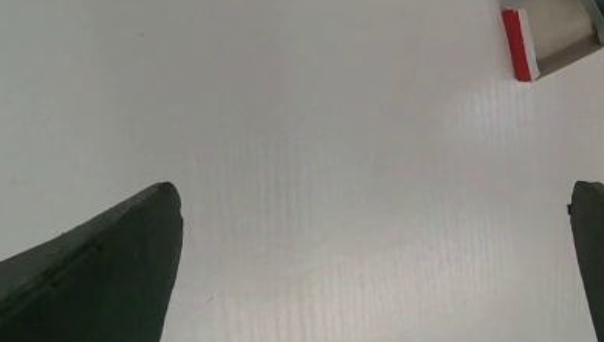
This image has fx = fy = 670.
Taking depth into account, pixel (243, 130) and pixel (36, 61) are 8 cm apart.
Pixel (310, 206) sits 29 cm from the camera.
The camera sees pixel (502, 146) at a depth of 33 cm.
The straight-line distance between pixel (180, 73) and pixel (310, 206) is 8 cm.
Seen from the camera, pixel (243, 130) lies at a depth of 27 cm.
